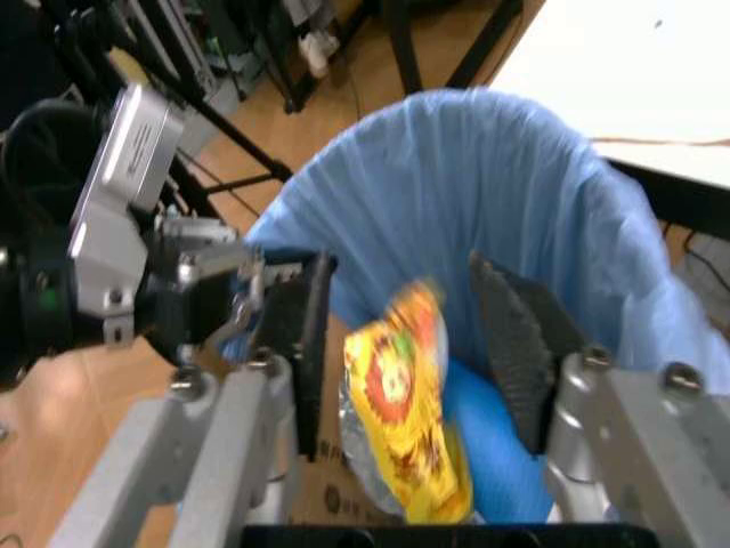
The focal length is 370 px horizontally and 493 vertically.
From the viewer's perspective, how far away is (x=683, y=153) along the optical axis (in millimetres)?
198

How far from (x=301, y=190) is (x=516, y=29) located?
1636 millimetres

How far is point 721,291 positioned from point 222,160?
1919mm

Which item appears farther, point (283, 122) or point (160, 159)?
point (283, 122)

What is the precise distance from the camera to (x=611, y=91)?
0.773 feet

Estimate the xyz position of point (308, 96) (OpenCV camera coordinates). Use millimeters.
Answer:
(-262, -681, 1889)

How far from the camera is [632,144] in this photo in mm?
213

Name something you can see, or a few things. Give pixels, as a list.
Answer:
- bin [479, 172]
- yellow wrapper [402, 417]

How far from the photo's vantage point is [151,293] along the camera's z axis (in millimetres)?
175

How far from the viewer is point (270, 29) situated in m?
1.718

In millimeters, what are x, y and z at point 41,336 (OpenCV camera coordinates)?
(-136, 20, 157)

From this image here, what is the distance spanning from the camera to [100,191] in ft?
0.545

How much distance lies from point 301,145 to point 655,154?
1.624 meters

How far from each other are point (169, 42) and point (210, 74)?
0.250 meters

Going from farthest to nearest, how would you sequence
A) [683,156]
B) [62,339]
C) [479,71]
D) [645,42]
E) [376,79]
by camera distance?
[376,79], [479,71], [645,42], [683,156], [62,339]

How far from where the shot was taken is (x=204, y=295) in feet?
0.583

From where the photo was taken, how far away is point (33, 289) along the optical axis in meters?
0.152

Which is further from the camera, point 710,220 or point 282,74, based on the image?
point 282,74
